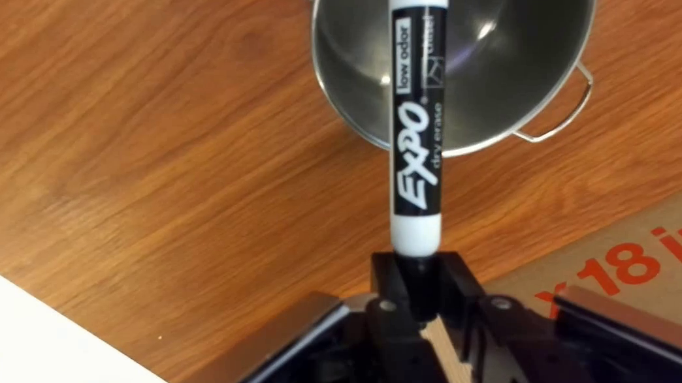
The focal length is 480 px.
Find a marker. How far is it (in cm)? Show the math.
Location: (409, 156)
Endpoints: (391, 125), (442, 125)
Size in pixels = 442 - 391 = 51 px
True size ≈ 1.6 cm
Depth = focal length * true size / size in pixels = 480 * 1.6 / 51 = 15.1 cm
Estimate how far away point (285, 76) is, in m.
0.228
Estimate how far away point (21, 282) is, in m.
0.291
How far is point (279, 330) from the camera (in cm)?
11.2
